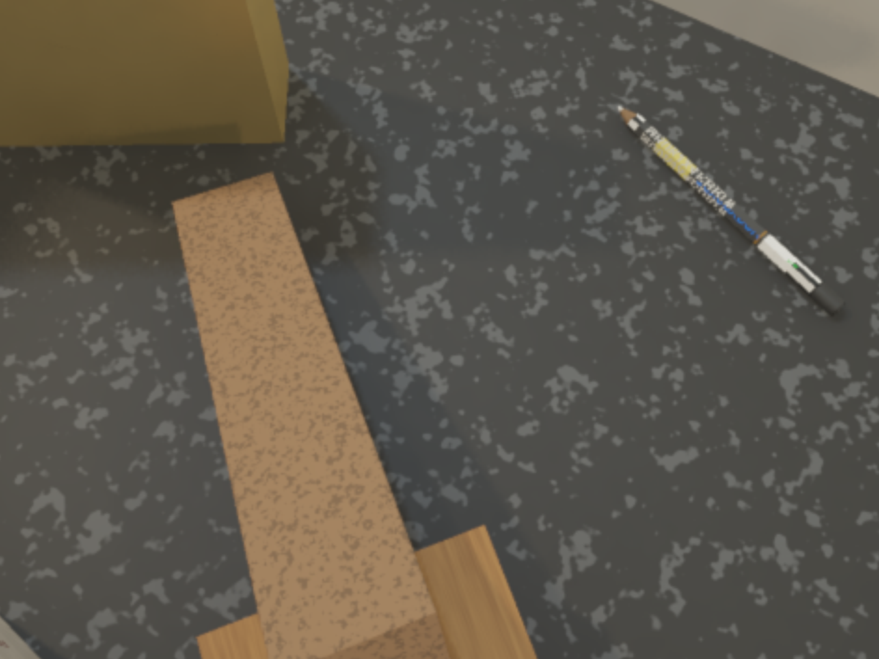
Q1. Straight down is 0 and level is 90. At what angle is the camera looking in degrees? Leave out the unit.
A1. 24

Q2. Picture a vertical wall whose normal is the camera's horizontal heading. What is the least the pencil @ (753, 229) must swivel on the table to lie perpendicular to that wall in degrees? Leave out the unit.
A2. 38

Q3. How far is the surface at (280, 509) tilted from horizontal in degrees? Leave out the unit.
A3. 24

